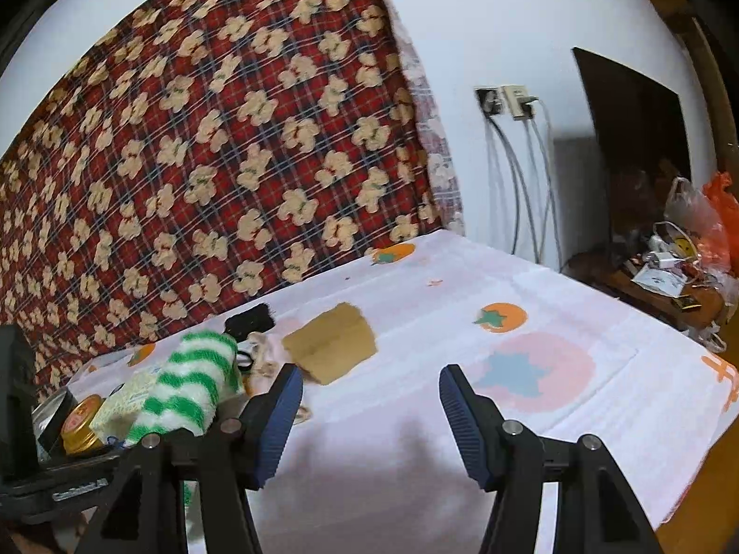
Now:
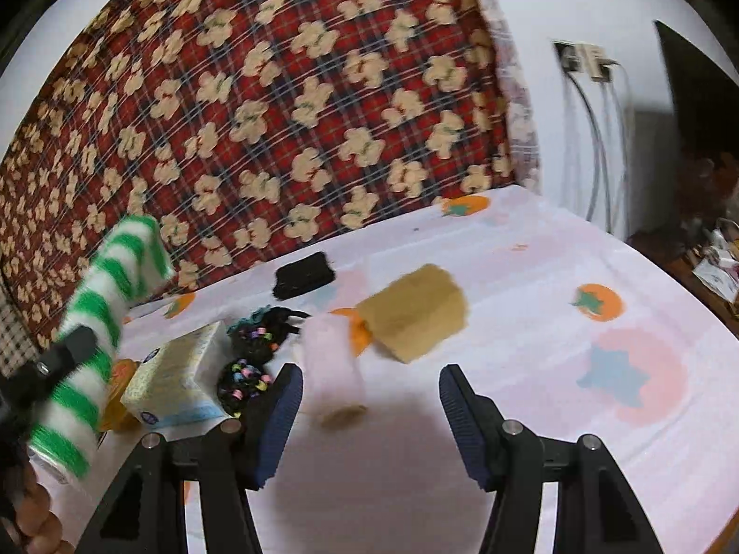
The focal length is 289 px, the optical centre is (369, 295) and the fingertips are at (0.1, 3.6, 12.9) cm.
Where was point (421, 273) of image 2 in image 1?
[336, 310]
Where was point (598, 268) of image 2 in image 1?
[505, 289]
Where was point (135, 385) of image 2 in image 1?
[103, 413]
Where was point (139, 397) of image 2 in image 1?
[107, 422]
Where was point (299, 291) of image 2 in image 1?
[243, 337]
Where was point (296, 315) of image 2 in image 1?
[241, 354]
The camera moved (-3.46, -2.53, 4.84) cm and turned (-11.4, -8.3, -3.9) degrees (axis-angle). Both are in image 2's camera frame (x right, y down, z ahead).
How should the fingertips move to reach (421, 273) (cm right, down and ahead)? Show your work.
Match in image 1: (336, 310)
Lens distortion: small
Corrected for the turn = (336, 310) rotated by (11.4, 8.3, 3.9) degrees = (379, 251)
Disparity in x = 379 - 421 = -42 px
Pixels from centre = 379 - 369 = 10 px
Depth = (focal length × move right - pixels from centre × move ahead) / disparity = (289 × (-3.46) - 10 × 4.84) / (-42) = (-999.94 - 48.4) / (-42) = -1048.34 / (-42) = 25.0 cm
Right of the camera = (x - centre x) × depth / focal length = (421 - 369) × 25.0 / 289 = 4.5 cm
Down from the camera = (y - centre y) × depth / focal length = (273 - 295) × 25.0 / 289 = -1.9 cm
From the fingertips = (right, down, depth) - fingertips = (4.5, -1.9, 25.0) - (0.1, 3.6, 12.9) = (4.4, -5.5, 12.1) cm
Would closing now pinch that exact spot? no
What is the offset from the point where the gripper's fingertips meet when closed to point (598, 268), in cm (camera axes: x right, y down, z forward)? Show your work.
Match in image 1: (505, 289)
Lens distortion: too large to triangulate
Estimated depth ≈ 22.9 cm
Right of the camera ≈ 23.8 cm
Down from the camera ≈ -2.9 cm
From the fingertips = (right, down, depth) - fingertips = (23.8, -2.9, 22.9) - (0.1, 3.6, 12.9) = (23.7, -6.5, 10.0) cm
Would closing now pinch that exact spot? no
